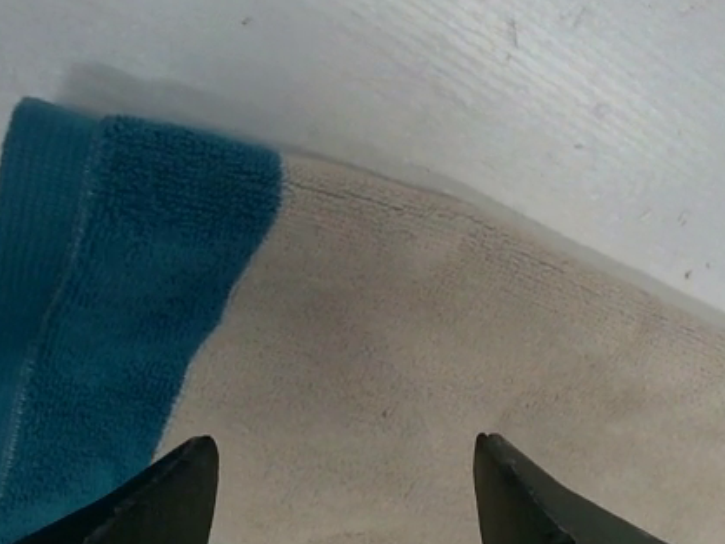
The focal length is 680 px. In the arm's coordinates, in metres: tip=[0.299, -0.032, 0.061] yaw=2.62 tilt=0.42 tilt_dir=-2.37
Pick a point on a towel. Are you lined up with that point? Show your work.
Towel: at (332, 318)
Where the gripper would land: (332, 344)
Offset right in the picture ~ 0.000 m
Offset up in the picture ~ 0.008 m
Picture right, in the arm's axes = (cos(yaw), sin(yaw)) = (cos(2.62), sin(2.62)) = (-0.867, 0.498)
Picture up, in the arm's axes = (-sin(yaw), cos(yaw)) = (-0.498, -0.867)
Move = offset right * picture right + offset up * picture up = 0.000 * (-0.867, 0.498) + 0.008 * (-0.498, -0.867) = (-0.004, -0.007) m
New position = tip + move = (0.299, -0.032) + (-0.004, -0.007) = (0.295, -0.039) m
Length of the move = sqrt((-0.004)**2 + (-0.007)**2) = 0.008 m
Lined up (within 0.02 m)? 0.008 < 0.02, so yes
